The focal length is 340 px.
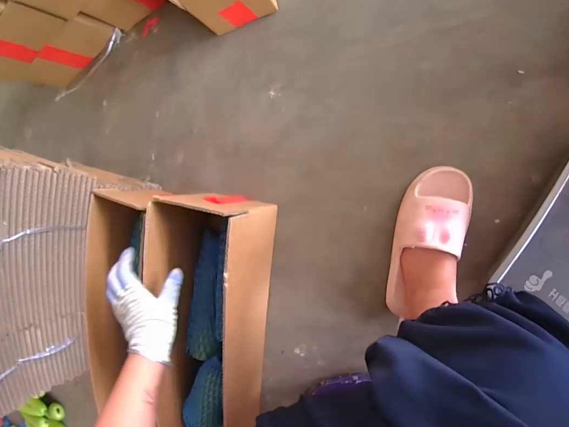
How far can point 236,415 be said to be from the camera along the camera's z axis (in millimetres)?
453

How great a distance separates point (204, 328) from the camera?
0.556 metres

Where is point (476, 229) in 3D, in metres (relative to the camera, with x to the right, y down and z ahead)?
(0.318, 0.024, 0.493)

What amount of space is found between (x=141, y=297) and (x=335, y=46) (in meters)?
0.510

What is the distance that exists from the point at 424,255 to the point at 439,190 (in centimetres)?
10.4

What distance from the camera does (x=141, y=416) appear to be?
0.302m

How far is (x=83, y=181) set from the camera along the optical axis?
474 mm

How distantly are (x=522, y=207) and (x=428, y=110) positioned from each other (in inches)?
9.22

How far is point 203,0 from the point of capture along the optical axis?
0.477 metres

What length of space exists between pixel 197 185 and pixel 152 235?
0.210 m

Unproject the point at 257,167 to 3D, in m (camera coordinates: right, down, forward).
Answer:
(-0.049, -0.084, 0.609)

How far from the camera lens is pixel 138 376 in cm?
33.7

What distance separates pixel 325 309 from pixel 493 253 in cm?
31.4

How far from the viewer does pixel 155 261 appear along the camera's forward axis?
1.546 feet

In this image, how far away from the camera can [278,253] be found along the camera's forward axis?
616mm

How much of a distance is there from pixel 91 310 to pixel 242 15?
600 mm

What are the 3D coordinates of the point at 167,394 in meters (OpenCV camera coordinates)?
(-0.221, 0.317, 0.515)

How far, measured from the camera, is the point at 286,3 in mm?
560
